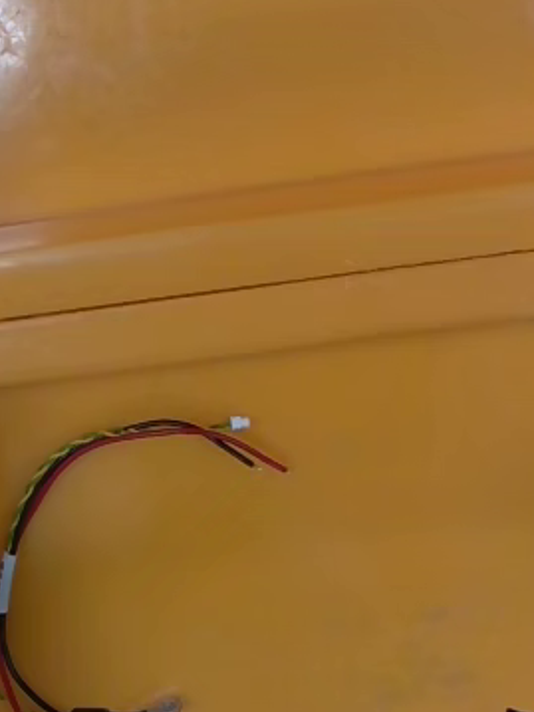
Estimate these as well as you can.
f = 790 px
Q1. Pick the nearer of the point at (348, 24) and the point at (243, 244).
A1. The point at (243, 244)

Q2. i need the depth for the point at (292, 373)
A2. About 9.9 inches

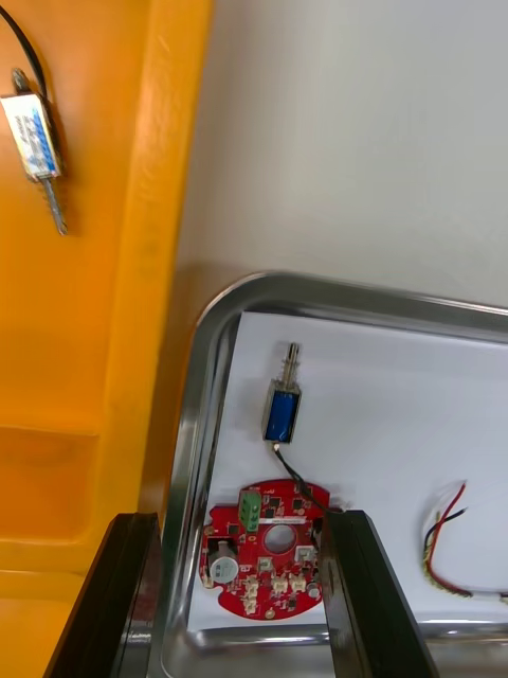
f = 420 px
Q3. Pick the nearer of the point at (241, 601) and the point at (187, 389).
A3. The point at (187, 389)

Q4. i need the depth for the point at (434, 43)
A4. About 7.3 inches

